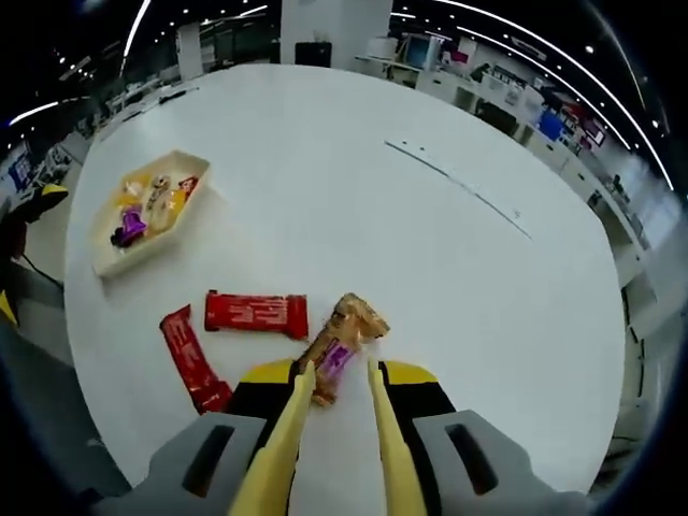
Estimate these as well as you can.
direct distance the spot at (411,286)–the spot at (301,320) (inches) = 4
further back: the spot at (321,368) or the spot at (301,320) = spot at (301,320)
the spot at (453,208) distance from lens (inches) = 11
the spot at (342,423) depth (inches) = 5
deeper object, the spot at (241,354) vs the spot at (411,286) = spot at (411,286)
